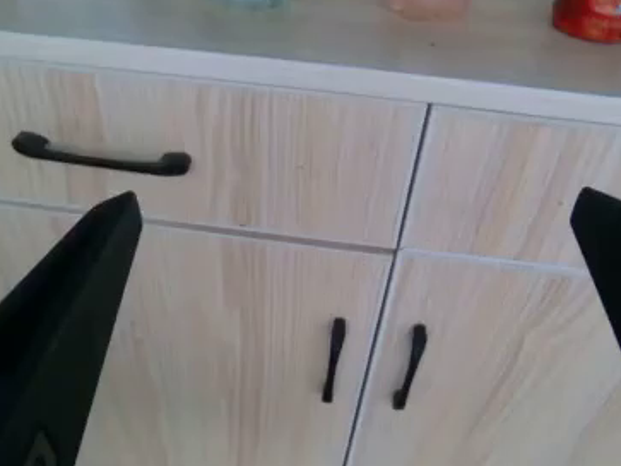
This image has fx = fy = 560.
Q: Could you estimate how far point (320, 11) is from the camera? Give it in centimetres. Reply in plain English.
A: Point (320, 11) is at a depth of 40.1 cm.
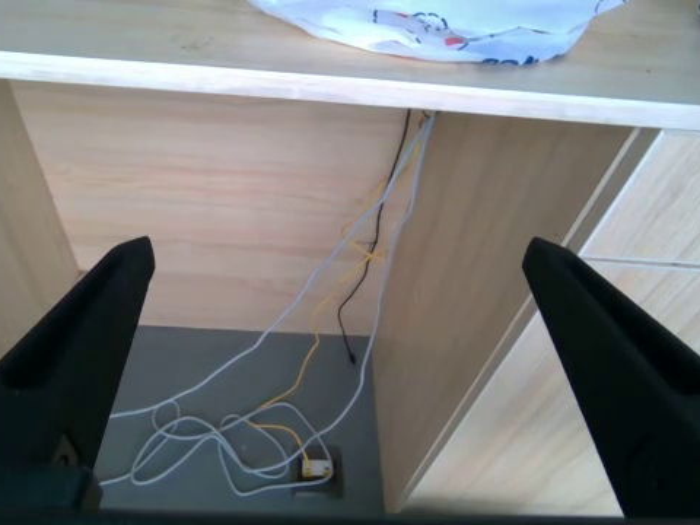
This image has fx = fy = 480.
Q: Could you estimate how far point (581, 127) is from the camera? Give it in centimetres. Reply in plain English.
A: Point (581, 127) is at a depth of 44.2 cm.
